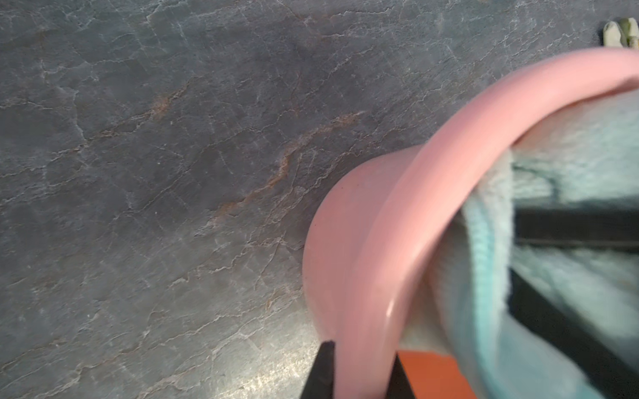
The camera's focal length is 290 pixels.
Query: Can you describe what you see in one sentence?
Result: A pink basin holding pale blue-green cloth sits on a dark grey, marble-like surface with brownish veins, with dark gripper parts and something orange at the bottom edge.
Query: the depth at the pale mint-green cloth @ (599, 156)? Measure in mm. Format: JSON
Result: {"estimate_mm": 58}
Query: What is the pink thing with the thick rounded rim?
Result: A basin or tub
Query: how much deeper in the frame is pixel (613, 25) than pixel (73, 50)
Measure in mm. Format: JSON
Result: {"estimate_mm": 96}
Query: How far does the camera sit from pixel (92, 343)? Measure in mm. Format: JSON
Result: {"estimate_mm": 242}
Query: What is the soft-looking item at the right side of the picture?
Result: It is a piece of fabric, probably a towel.
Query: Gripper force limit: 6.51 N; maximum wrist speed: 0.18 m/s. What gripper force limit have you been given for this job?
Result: 6.51 N
